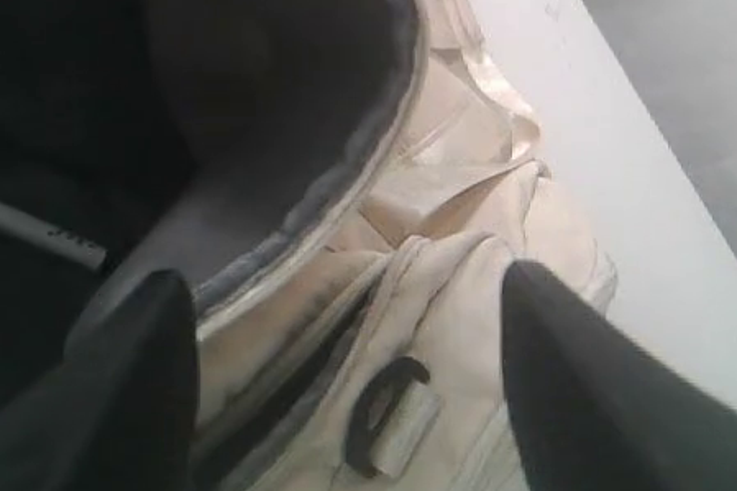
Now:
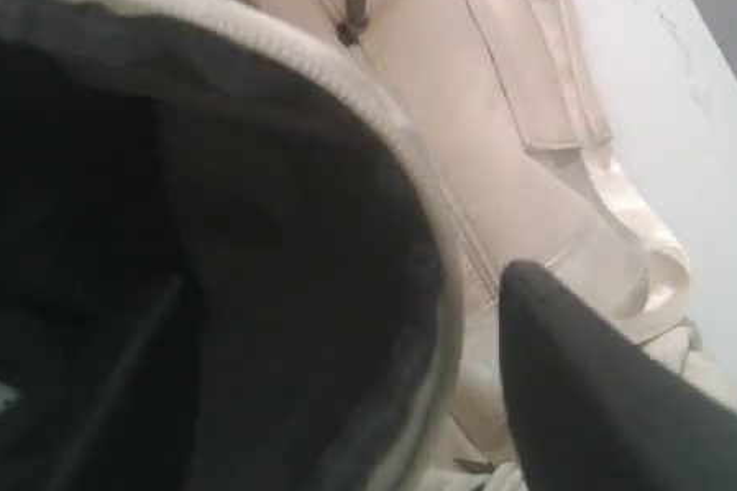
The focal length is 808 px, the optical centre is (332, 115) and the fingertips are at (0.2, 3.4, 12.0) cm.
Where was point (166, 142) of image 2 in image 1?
[157, 36]
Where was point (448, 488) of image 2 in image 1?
[374, 263]
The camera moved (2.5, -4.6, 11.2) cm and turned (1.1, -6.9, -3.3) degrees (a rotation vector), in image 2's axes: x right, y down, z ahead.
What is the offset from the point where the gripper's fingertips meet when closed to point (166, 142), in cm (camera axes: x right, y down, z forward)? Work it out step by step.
In image 1: (157, 36)
Lens distortion: small
With the camera's turn undone = (157, 36) rotated by (-1.1, 6.9, 3.3) degrees = (261, 46)
Parallax in y = 46 - 142 = -96 px
Pixels from centre = 46 - 115 = -69 px
Depth = (focal length * move down - pixels from centre * move ahead) / parallax = (808 * (-4.6) - (-69) * 11.2) / (-96) = (-3716.8 - (-772.8)) / (-96) = -2944 / (-96) = 30.7 cm
Right of the camera = (x - centre x) * depth / focal length = (166 - 332) * 30.7 / 808 = -6.3 cm
Down from the camera = (y - centre y) * depth / focal length = (142 - 115) * 30.7 / 808 = 1.0 cm
Offset = (right, down, depth) - fingertips = (-6.3, 1.0, 30.7) - (0.2, 3.4, 12.0) = (-6.5, -2.4, 18.7) cm
Would closing now pinch that exact spot? no
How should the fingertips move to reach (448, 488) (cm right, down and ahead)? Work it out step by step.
In image 1: (374, 263)
Lens distortion: small
With the camera's turn undone = (374, 263) rotated by (-1.1, 6.9, 3.3) degrees = (464, 286)
Parallax in y = 286 - 488 = -202 px
Pixels from centre = 286 - 115 = 171 px
Depth = (focal length * move down - pixels from centre * move ahead) / parallax = (808 * (-4.6) - 171 * 11.2) / (-202) = (-3716.8 - 1915.2) / (-202) = -5632 / (-202) = 27.9 cm
Right of the camera = (x - centre x) * depth / focal length = (448 - 332) * 27.9 / 808 = 4.0 cm
Down from the camera = (y - centre y) * depth / focal length = (488 - 115) * 27.9 / 808 = 12.9 cm
Offset = (right, down, depth) - fingertips = (4.0, 12.9, 27.9) - (0.2, 3.4, 12.0) = (3.8, 9.5, 15.9) cm
Would closing now pinch that exact spot? no
